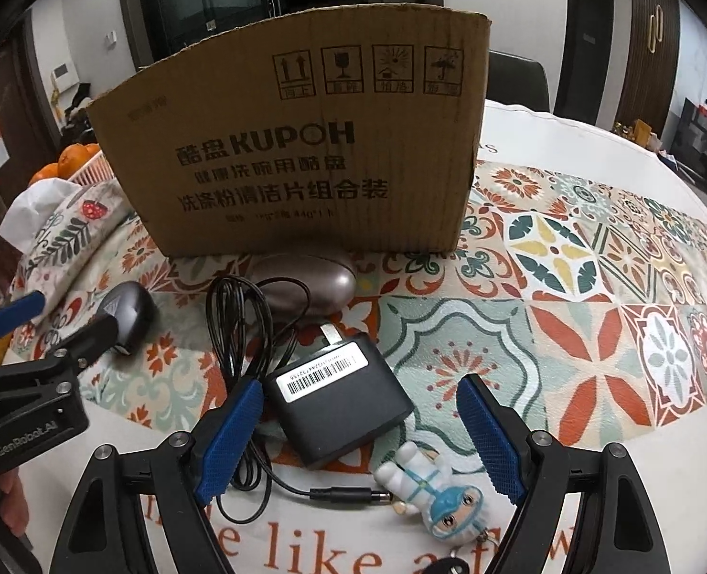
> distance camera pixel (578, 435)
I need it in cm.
Somewhere near 10.5 cm.
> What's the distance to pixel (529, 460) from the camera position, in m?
Looks like 0.060 m.
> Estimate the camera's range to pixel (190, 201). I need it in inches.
It's about 6.4 in away.
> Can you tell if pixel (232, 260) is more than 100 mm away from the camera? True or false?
True
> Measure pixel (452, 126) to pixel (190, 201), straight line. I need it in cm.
approx 15.8 cm
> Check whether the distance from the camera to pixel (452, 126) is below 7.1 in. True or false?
True
